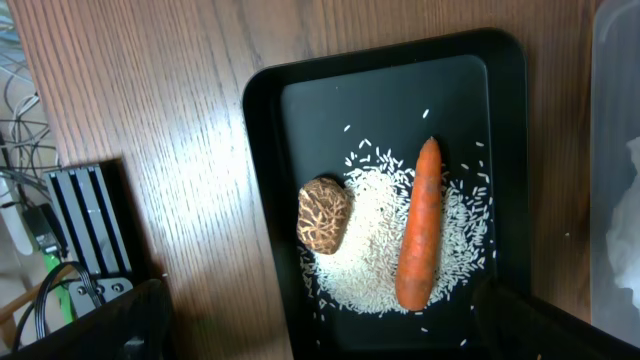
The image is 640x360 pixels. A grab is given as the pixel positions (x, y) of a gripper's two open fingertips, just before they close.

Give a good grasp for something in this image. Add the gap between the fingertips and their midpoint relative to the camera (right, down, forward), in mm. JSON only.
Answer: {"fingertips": [[390, 219], [452, 225]], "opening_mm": 49, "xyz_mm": [80, 34, 263]}

